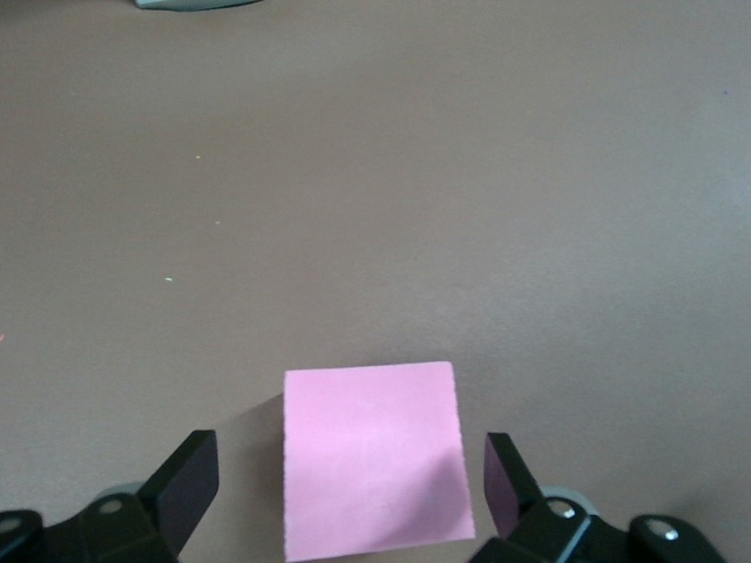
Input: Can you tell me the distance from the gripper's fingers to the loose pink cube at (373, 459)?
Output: 0.015 meters
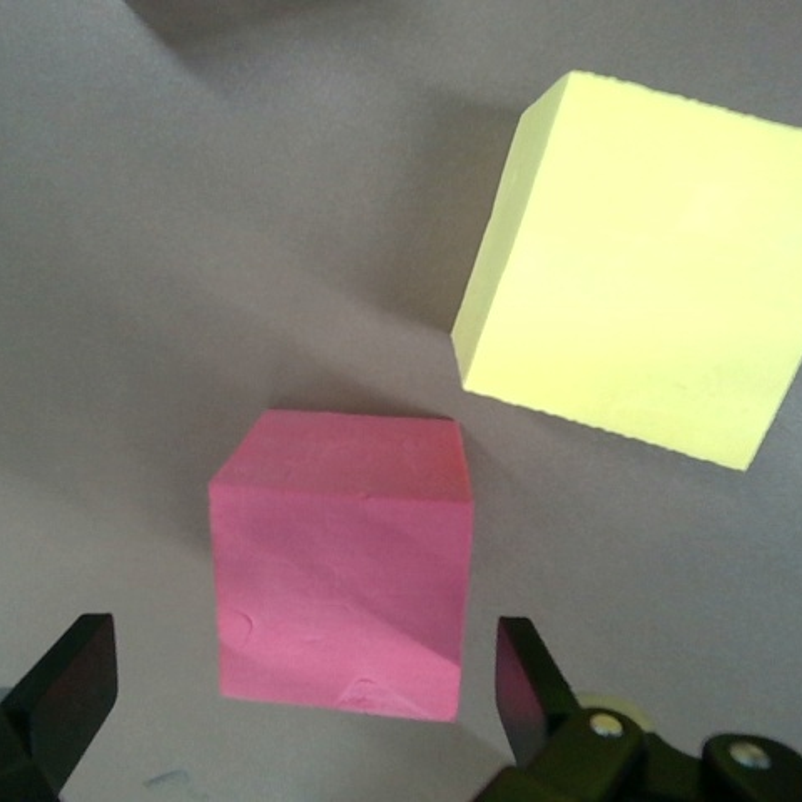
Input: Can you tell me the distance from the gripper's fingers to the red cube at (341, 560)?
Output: 0.034 meters
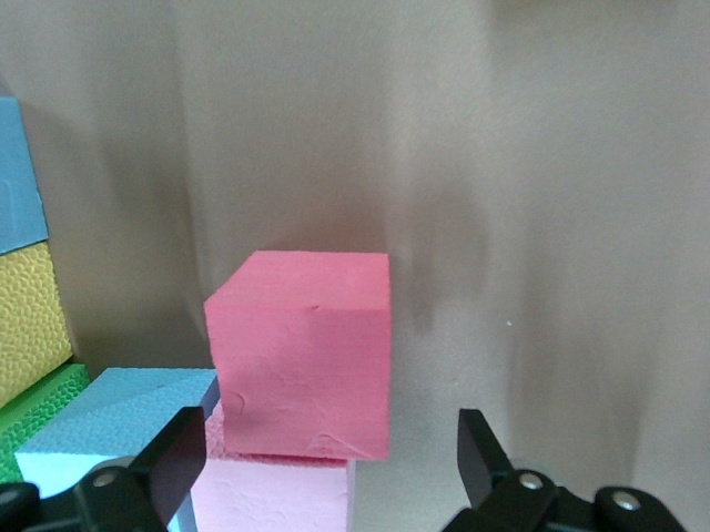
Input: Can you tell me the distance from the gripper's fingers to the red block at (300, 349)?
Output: 0.049 meters
